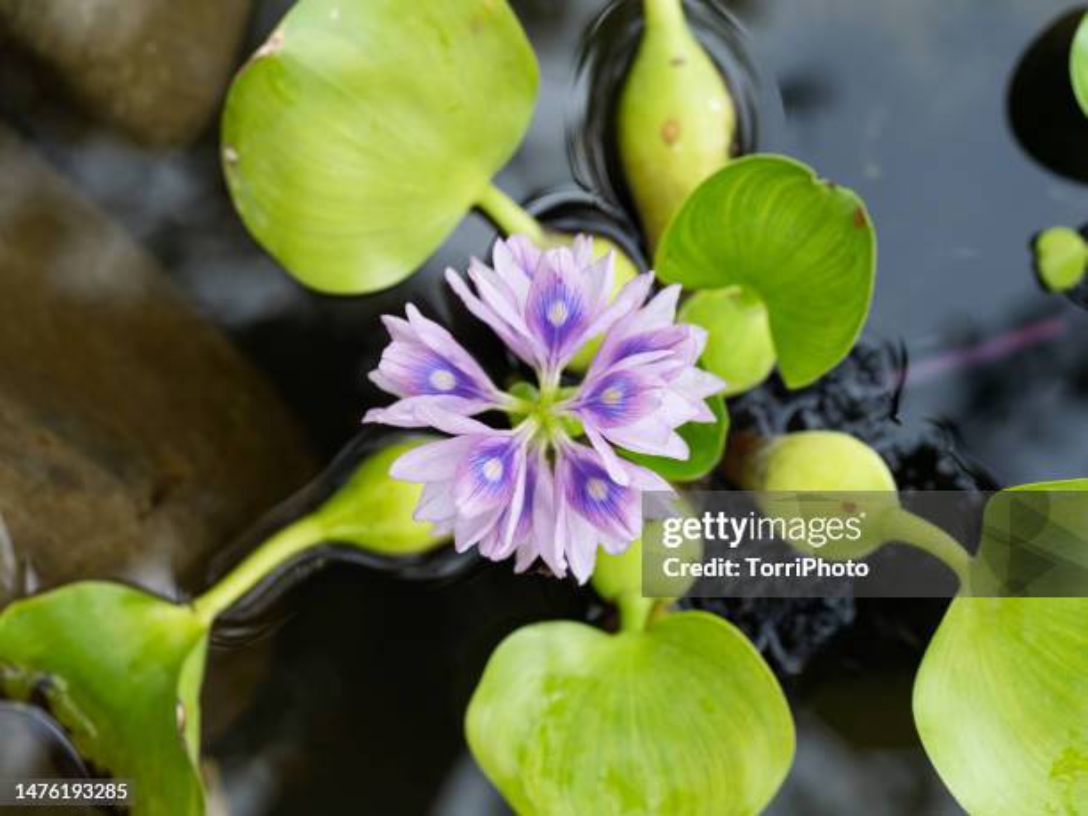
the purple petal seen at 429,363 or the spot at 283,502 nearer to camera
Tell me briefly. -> Looks like the purple petal seen at 429,363.
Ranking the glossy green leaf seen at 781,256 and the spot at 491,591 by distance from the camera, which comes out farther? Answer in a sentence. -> The spot at 491,591 is more distant.
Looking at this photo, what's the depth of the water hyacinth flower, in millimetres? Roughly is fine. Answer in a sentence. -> I'd say 442 millimetres.
